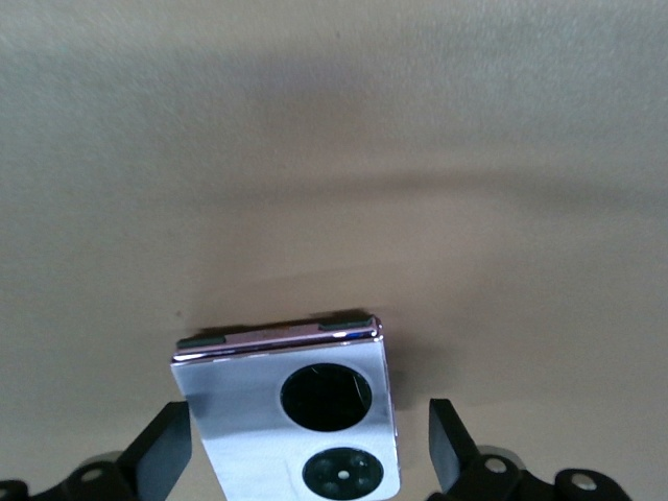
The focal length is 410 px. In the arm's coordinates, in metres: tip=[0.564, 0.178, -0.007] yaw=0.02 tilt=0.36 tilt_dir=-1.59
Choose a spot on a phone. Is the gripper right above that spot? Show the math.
Phone: at (288, 399)
Going straight down, the gripper lands at: (311, 407)
Gap right in the picture ~ -0.007 m
Gap up in the picture ~ 0.017 m
Picture right, in the arm's axes = (cos(yaw), sin(yaw)) = (cos(0.02), sin(0.02)) = (1.000, 0.020)
Picture up, in the arm's axes = (-sin(yaw), cos(yaw)) = (-0.020, 1.000)
Move = gap right * picture right + gap up * picture up = -0.007 * (1.000, 0.020) + 0.017 * (-0.020, 1.000) = (-0.007, 0.017) m
Target = tip + move = (0.564, 0.178) + (-0.007, 0.017) = (0.557, 0.195) m
Distance to move = sqrt((-0.007)**2 + 0.017**2) = 0.018 m
Lined up (within 0.02 m)? 0.018 < 0.02, so yes
